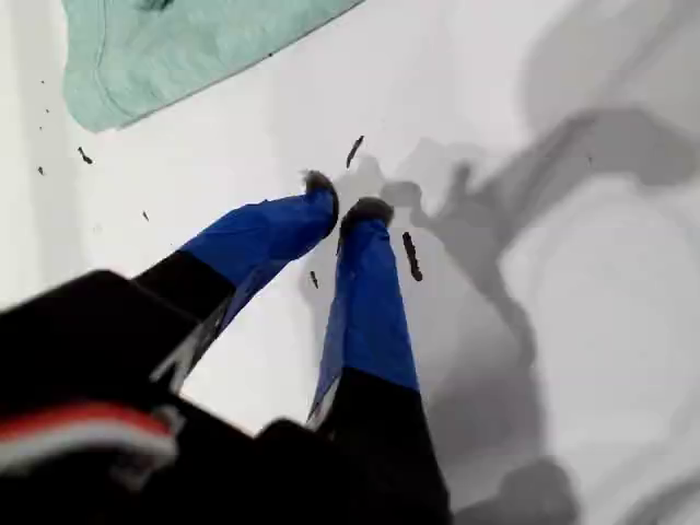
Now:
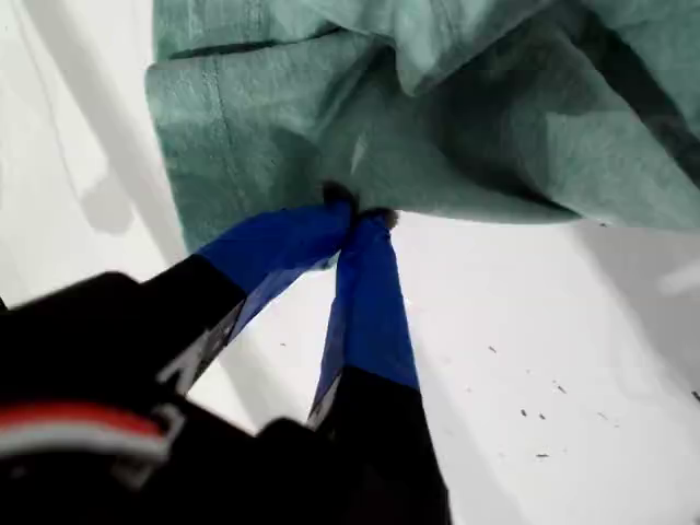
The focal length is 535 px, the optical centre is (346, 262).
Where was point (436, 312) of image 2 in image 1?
[115, 188]
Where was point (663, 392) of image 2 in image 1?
[300, 310]
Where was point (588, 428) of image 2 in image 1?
[228, 349]
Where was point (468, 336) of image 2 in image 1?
[140, 223]
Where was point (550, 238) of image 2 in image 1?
[234, 110]
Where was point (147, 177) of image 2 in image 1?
out of view
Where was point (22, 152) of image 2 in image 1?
out of view
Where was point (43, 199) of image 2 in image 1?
out of view
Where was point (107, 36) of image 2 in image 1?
out of view
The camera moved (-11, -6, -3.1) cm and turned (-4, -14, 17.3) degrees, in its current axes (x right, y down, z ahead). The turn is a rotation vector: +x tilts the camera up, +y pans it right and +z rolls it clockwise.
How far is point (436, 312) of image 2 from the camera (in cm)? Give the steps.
Same point in image 1: (115, 188)
Lens distortion: small
Corrected for the turn = (115, 188) rotated by (4, 14, -17.3) degrees = (239, 206)
Shift in x = 239 - 436 = -197 px
Pixels from centre = 239 - 346 = -107 px
Depth = (focal length · move right - pixels from centre · move ahead) / shift = (535 · (-11) - (-107) · (-3.1)) / (-197) = (-5885 - 331.7) / (-197) = -6216.7 / (-197) = 31.6 cm
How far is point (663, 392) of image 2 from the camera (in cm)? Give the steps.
Same point in image 1: (300, 310)
Lens distortion: small
Corrected for the turn = (300, 310) rotated by (4, 14, -17.3) degrees = (440, 265)
Shift in x = 440 - 663 = -223 px
Pixels from centre = 440 - 346 = 94 px
Depth = (focal length · move right - pixels from centre · move ahead) / shift = (535 · (-11) - 94 · (-3.1)) / (-223) = (-5885 - (-291.4)) / (-223) = -5593.6 / (-223) = 25.1 cm
